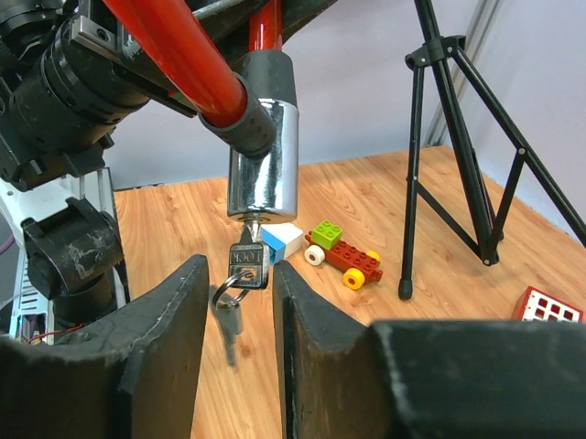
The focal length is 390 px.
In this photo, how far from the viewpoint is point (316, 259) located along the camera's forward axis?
55.3 cm

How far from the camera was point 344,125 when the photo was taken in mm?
818

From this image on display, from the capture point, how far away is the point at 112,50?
158 millimetres

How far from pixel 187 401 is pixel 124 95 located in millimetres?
168

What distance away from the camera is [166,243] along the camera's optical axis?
55.6cm

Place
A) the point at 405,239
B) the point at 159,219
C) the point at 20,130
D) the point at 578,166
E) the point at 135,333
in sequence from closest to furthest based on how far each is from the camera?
the point at 135,333 → the point at 20,130 → the point at 405,239 → the point at 159,219 → the point at 578,166

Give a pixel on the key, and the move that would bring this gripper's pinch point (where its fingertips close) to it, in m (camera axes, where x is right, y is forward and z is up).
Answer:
[246,262], offset (0.005, -0.018, 0.003)

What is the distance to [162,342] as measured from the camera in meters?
0.076

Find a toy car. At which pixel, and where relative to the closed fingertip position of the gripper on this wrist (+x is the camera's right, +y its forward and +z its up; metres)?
[342, 251], offset (0.088, 0.405, -0.028)

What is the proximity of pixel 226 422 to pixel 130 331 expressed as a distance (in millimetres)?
357

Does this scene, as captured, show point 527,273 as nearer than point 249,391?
No

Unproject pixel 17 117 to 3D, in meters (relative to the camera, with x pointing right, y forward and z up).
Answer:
(-0.174, 0.231, 0.065)

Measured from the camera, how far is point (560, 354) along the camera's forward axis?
35 millimetres

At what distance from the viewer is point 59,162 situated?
267 mm

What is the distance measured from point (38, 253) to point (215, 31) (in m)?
0.300

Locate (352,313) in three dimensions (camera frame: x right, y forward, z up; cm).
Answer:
(7.5, 50.9, -11.9)

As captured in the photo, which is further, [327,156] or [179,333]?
[327,156]

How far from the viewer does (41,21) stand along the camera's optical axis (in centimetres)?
21.3

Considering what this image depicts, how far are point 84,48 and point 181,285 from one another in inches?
5.62
